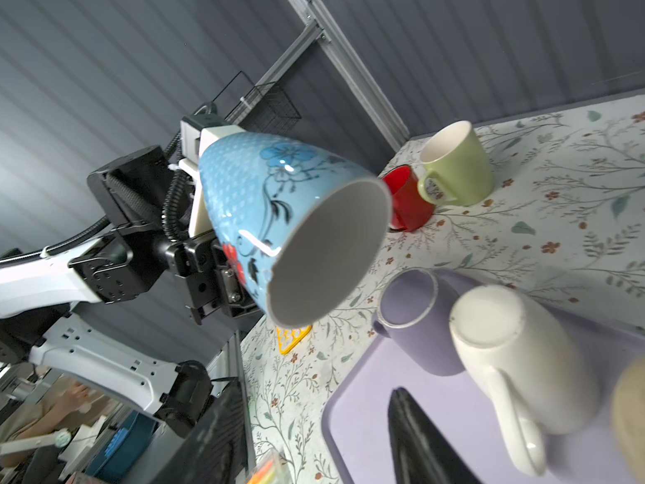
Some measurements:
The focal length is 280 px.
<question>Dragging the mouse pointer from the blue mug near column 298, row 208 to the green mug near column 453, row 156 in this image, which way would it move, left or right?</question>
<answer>Right.</answer>
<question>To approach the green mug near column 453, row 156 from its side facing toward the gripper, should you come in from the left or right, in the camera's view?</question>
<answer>Left.</answer>
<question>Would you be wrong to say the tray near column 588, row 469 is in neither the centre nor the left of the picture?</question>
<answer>No.</answer>
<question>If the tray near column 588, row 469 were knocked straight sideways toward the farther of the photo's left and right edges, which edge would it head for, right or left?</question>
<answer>Left.</answer>
